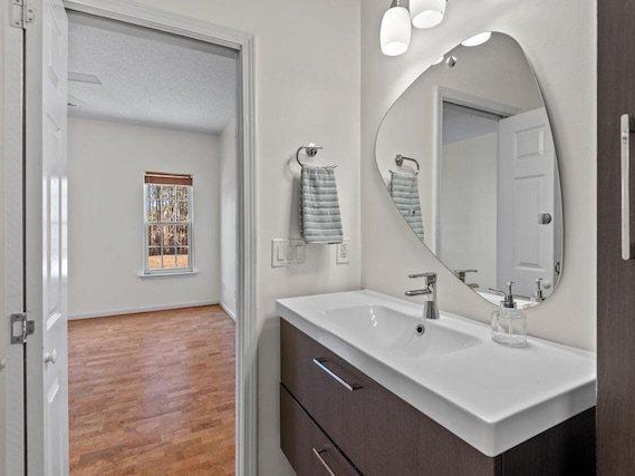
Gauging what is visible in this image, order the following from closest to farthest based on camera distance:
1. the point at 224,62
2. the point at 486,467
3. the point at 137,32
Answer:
the point at 486,467
the point at 137,32
the point at 224,62

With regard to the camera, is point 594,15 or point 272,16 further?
point 272,16

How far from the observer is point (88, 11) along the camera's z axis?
1.23m

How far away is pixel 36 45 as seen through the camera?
0.93 m

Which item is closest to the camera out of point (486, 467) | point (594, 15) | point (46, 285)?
point (486, 467)

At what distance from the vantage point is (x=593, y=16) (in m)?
0.85

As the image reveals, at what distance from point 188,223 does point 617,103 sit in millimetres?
5049

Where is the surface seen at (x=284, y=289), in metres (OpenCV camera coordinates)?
(-0.16, 0.24, 1.56)

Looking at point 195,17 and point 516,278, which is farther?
point 195,17

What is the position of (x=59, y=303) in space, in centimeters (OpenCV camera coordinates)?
(-97, 25, 124)

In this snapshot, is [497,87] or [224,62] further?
[224,62]

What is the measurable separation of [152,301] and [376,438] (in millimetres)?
4638

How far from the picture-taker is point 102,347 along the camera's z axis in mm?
3332

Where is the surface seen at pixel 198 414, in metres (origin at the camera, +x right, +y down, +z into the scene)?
(-0.78, 1.16, 2.18)

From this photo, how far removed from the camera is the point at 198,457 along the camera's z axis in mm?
1784

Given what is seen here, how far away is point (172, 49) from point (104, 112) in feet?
6.66

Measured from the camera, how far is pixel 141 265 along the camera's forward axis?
4679 mm

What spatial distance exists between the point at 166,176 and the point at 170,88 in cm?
166

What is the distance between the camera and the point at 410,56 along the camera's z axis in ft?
4.65

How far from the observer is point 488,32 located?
1100mm

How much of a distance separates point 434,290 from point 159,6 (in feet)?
5.10

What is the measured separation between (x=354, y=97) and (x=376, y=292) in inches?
39.7

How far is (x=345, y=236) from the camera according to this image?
5.64ft
